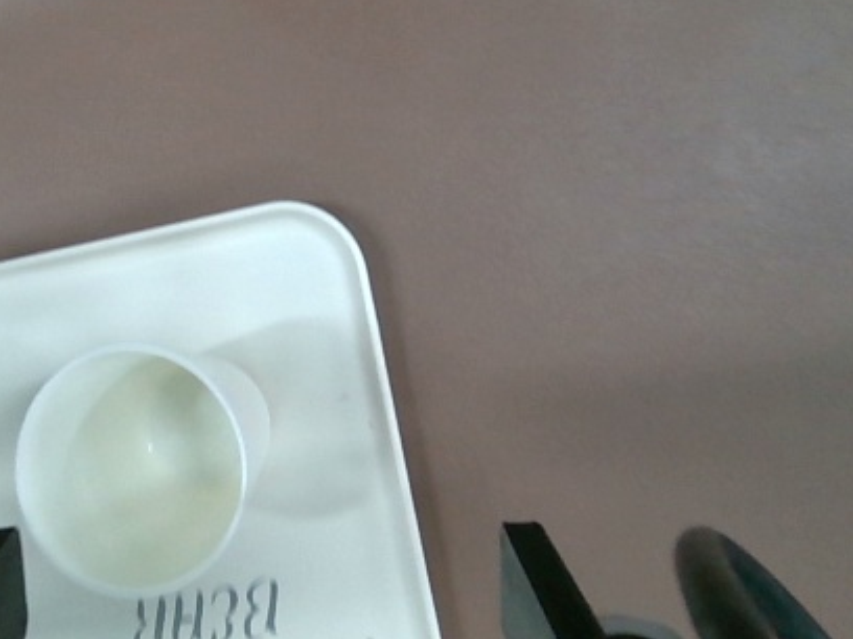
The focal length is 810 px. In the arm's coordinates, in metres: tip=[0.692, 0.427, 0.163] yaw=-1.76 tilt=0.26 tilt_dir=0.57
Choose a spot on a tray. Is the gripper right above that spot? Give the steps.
Tray: at (306, 637)
Going straight down, the gripper lands at: (356, 423)
Error right in the picture ≈ -0.021 m
Error up in the picture ≈ -0.083 m
Picture right, in the arm's axes = (cos(yaw), sin(yaw)) = (cos(-1.76), sin(-1.76)) = (-0.188, -0.982)
Picture up, in the arm's axes = (-sin(yaw), cos(yaw)) = (0.982, -0.188)
Move = error right × picture right + error up × picture up = -0.021 × (-0.188, -0.982) + (-0.083) × (0.982, -0.188) = (-0.078, 0.036) m
New position = tip + move = (0.692, 0.427) + (-0.078, 0.036) = (0.614, 0.463) m
Length of the move = √((-0.078)² + 0.036²) = 0.086 m
Lined up (within 0.02 m)? 0.086 ≥ 0.02, so no
